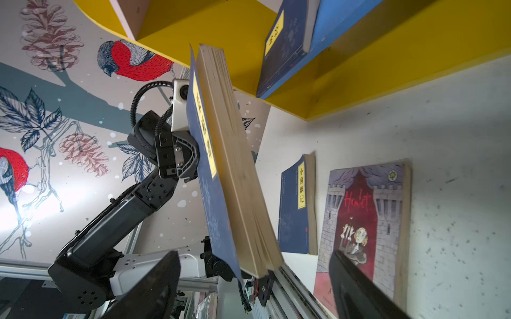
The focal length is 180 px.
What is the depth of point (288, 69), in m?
0.28
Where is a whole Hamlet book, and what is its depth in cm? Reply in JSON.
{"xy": [366, 222], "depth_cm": 24.1}
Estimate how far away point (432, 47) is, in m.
0.22
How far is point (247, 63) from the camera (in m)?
0.40
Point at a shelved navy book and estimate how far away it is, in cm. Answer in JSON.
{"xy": [297, 239], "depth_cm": 35.4}
